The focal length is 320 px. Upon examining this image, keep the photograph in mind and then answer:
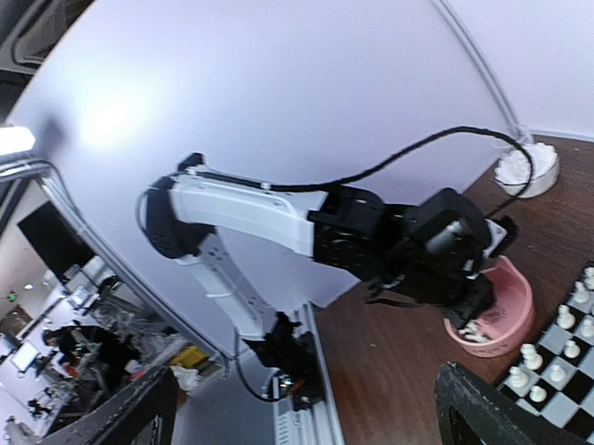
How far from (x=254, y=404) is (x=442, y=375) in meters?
0.616

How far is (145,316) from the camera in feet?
3.214

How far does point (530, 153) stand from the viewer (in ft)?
1.612

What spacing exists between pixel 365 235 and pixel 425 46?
59.5 centimetres

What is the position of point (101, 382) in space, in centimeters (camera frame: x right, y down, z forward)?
(-213.2, 173.2, 257.8)

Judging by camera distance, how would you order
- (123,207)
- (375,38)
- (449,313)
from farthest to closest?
(123,207), (375,38), (449,313)

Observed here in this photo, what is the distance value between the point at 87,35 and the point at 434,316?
93.1 cm

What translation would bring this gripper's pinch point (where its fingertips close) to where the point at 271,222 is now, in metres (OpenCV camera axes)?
(-0.032, -0.051, 0.228)

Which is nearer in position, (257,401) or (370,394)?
(370,394)

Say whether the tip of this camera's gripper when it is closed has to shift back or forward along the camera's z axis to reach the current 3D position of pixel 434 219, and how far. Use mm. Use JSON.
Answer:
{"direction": "forward", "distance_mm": 171}

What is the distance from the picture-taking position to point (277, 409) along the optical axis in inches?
20.86

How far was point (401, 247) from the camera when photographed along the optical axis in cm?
28.6

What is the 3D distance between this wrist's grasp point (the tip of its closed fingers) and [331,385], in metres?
0.475

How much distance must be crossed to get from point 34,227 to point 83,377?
9.276ft

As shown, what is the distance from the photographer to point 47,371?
7.044ft

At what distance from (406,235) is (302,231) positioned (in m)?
0.100

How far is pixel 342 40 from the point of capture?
61.0cm

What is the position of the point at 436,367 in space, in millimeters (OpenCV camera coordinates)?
(192, 210, 387)

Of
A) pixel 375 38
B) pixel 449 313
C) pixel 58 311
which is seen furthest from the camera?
pixel 58 311

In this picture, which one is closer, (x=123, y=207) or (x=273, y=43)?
(x=273, y=43)

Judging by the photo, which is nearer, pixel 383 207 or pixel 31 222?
pixel 383 207

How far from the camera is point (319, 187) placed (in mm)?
331

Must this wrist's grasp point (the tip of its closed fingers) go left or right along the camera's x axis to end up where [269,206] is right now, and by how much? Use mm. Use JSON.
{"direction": "left", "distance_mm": 34}

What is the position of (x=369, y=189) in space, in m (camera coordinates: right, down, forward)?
(0.155, -0.069, 0.705)

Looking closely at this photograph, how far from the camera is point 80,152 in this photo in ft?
2.005

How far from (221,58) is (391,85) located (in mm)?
378

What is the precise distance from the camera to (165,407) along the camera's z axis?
0.292 feet
